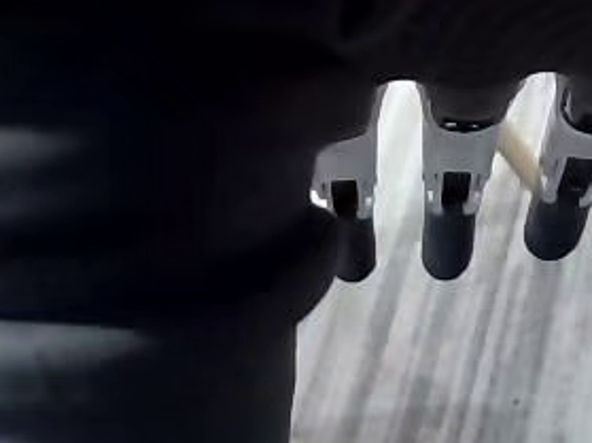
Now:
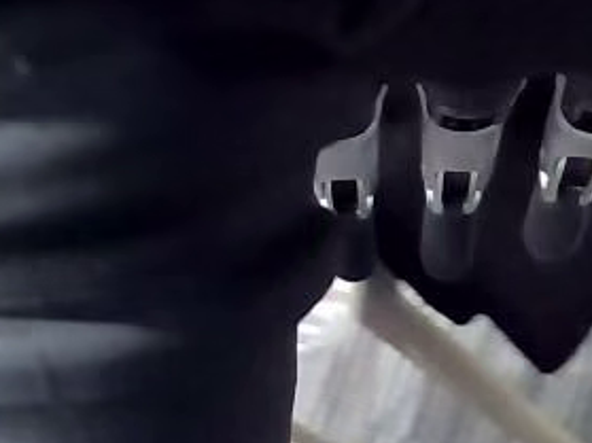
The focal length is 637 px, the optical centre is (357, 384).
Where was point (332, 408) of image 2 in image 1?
out of view
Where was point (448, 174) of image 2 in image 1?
on the gripper
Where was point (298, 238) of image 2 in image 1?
on the gripper
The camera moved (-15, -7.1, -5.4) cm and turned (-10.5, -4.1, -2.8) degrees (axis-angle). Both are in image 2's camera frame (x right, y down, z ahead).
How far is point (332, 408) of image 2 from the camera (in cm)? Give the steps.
In image 1: out of view, so can't triangulate
Depth ≈ 90.0 cm
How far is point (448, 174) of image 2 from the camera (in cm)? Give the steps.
In image 1: it moves with the camera, so can't triangulate
Depth ≈ 14.9 cm
